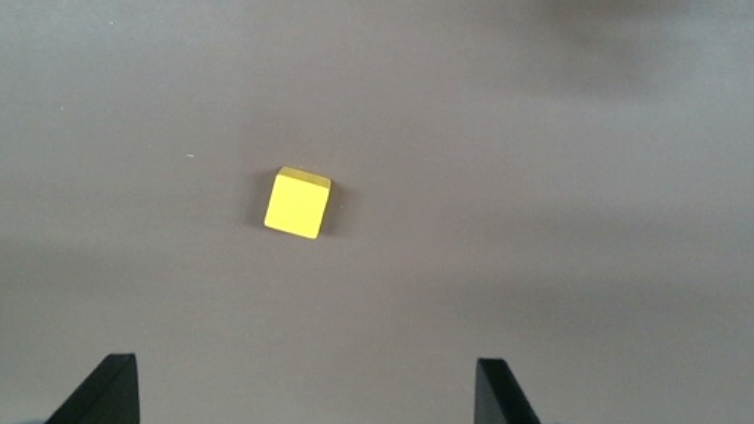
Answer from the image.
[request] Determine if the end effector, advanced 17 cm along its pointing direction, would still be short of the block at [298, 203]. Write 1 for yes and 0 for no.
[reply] 1
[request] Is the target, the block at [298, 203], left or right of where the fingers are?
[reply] left
